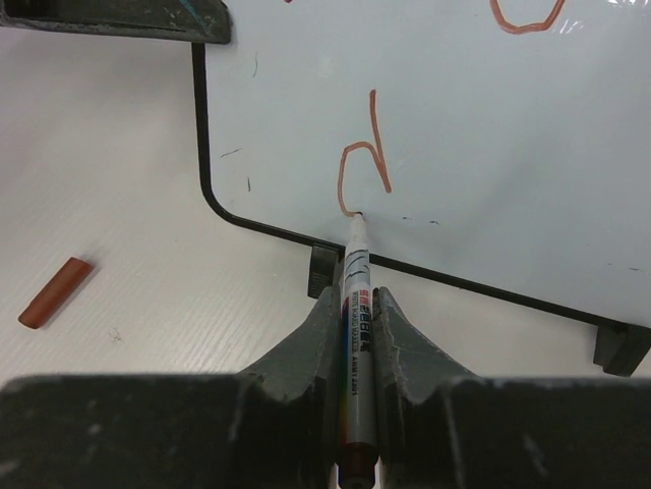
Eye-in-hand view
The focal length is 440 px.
Along the viewing direction, how far away is the surface at (555, 157)? No need to be exact. Use a full sentence. In this image, the depth of the surface at (555, 157) is roughly 17cm.
So how much further back is the surface at (247, 113) than the surface at (375, 330), then? No need to be exact. Use a full sentence. Taking the surface at (375, 330) as the reference, the surface at (247, 113) is farther away by 8cm.
If you measured from the camera, how much farther would the surface at (302, 114) be than the surface at (639, 437)? No need to be exact. Use a full sentence. Along the optical axis, the surface at (302, 114) is offset behind the surface at (639, 437) by 16cm.
What's the depth to the surface at (331, 345)? No need to be exact. Use a full sentence. Seen from the camera, the surface at (331, 345) lies at a depth of 9cm.
what is distance of the surface at (413, 232) to the camera
No need to be exact. Use a full sentence. The distance from the camera to the surface at (413, 232) comes out to 20cm.
